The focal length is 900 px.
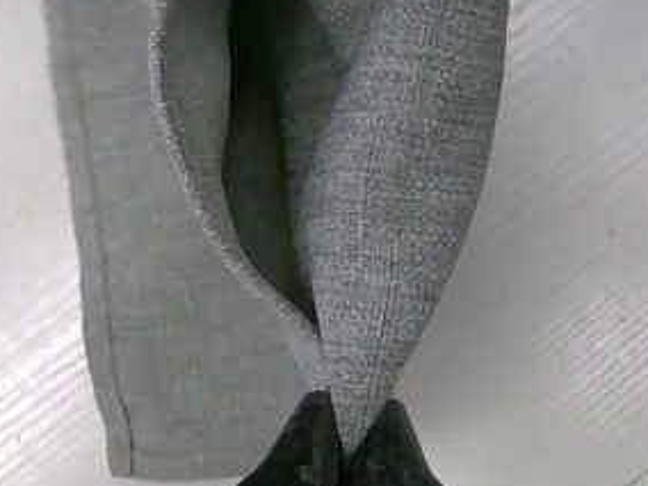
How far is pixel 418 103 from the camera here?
127 millimetres

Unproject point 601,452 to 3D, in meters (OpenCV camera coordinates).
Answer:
(0.102, 0.077, 0.317)

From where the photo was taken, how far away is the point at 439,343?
0.320m

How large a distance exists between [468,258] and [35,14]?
175 millimetres

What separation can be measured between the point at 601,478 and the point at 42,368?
0.675ft

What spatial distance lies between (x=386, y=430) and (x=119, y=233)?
21.6 centimetres

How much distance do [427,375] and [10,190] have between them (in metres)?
0.161

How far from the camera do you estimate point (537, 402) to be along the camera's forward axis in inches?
12.54

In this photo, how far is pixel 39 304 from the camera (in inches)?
12.70

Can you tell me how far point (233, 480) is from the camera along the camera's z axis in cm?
31.7

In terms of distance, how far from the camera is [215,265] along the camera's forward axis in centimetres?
31.2

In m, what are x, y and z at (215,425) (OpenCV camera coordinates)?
(-0.038, 0.064, 0.312)

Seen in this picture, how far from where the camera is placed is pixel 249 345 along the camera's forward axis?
309 mm

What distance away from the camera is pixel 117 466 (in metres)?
0.319

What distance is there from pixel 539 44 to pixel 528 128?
0.101 feet

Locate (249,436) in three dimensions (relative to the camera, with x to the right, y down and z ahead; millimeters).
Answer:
(-26, 68, 310)

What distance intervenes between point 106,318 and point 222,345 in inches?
1.69

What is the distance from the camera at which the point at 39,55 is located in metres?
0.326
